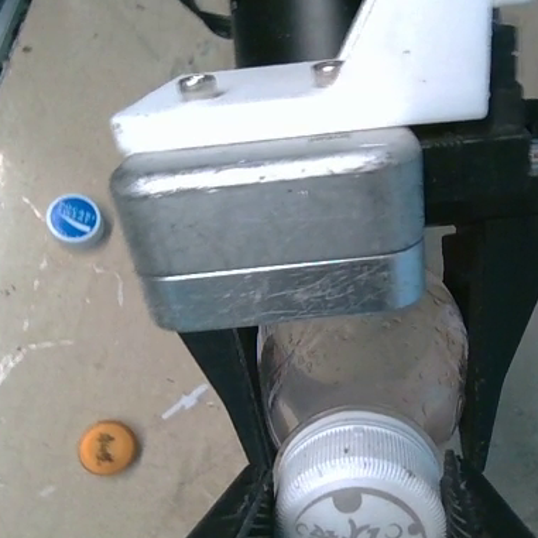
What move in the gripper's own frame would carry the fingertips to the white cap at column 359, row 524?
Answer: 0.000 meters to the left, 0.001 meters down, 0.006 meters back.
